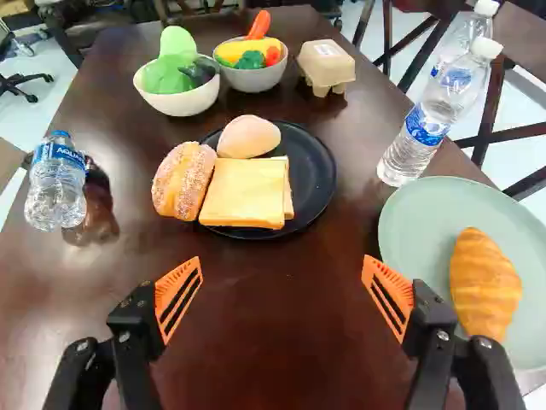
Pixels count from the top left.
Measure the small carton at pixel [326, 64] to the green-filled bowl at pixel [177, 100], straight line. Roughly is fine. 30 centimetres.
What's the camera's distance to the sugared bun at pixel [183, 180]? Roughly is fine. 25 centimetres.
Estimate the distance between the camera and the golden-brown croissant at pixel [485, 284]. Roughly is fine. 21 centimetres.
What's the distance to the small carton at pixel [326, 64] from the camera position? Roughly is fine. 41 centimetres.
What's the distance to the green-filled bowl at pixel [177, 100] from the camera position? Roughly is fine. 37 centimetres.
